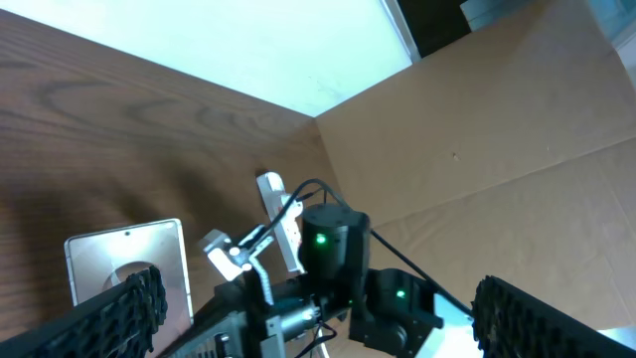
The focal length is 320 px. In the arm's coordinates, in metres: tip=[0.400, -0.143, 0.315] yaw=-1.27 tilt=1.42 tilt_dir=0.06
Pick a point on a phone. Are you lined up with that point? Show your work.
Phone: at (93, 272)
Spot straight below the gripper: below the picture
Gap right in the picture ~ 0.014 m
Gap up in the picture ~ 0.083 m
Picture right, in the arm's axes = (cos(yaw), sin(yaw)) = (cos(-1.27), sin(-1.27)) = (0.296, -0.955)
Picture up, in the arm's axes = (-sin(yaw), cos(yaw)) = (0.955, 0.296)
Move = gap right * picture right + gap up * picture up = 0.014 * (0.296, -0.955) + 0.083 * (0.955, 0.296) = (0.083, 0.011) m
New position = tip + move = (0.400, -0.143) + (0.083, 0.011) = (0.483, -0.132) m
Distance to move = sqrt(0.083**2 + 0.011**2) = 0.084 m
Lined up (within 0.02 m)? 0.084 >= 0.02, so no
